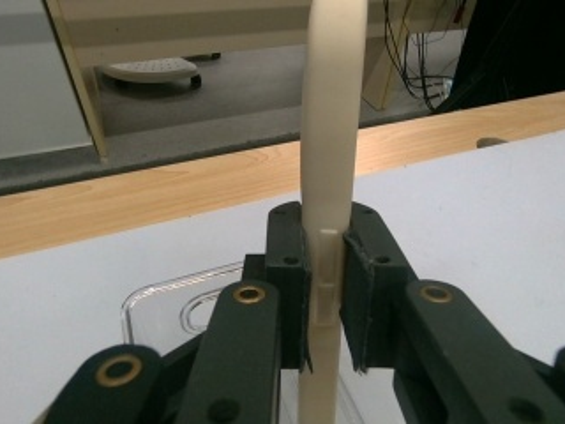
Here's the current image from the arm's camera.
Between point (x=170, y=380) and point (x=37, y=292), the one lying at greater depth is point (x=37, y=292).
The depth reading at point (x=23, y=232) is thirty centimetres.
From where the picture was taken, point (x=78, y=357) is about twenty-one centimetres away.
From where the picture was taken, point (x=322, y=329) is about ten centimetres away.
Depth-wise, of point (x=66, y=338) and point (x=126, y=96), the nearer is point (x=66, y=338).
